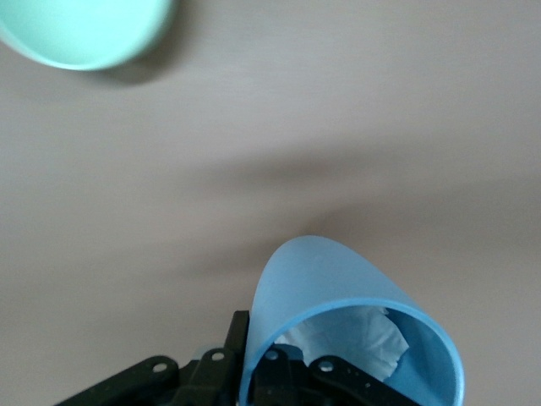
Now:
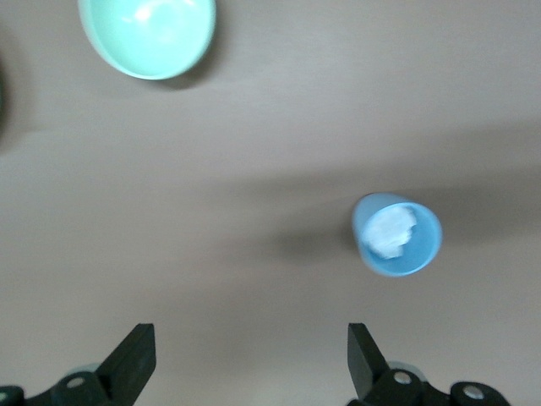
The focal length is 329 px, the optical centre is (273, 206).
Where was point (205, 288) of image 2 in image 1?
[198, 346]
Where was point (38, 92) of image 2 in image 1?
out of view
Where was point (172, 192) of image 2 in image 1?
[141, 226]
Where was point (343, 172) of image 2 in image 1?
[376, 182]
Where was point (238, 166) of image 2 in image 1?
[229, 184]
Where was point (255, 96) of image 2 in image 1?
[246, 84]
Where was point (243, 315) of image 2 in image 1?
hidden
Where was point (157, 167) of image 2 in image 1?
[117, 194]
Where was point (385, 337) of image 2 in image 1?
hidden
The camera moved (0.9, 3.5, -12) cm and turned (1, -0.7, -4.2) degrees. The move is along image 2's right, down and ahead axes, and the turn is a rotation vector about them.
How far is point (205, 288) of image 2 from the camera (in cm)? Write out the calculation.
In image 1: (198, 346)
Lens distortion: small
Without the rotation = (198, 346) rotated by (-1, 0.7, 4.2) degrees = (191, 347)
Parallax in y = 347 - 288 = 59 px
Pixels from centre = 347 - 206 = 141 px
Depth = (focal length × move down - pixels from centre × move ahead) / parallax = (329 × 3.5 - 141 × (-12)) / 59 = (1151.5 - (-1692)) / 59 = 2843.5 / 59 = 48.2 cm
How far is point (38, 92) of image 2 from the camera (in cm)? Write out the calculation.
In image 1: out of view, so can't triangulate
Depth ≈ 41.3 cm
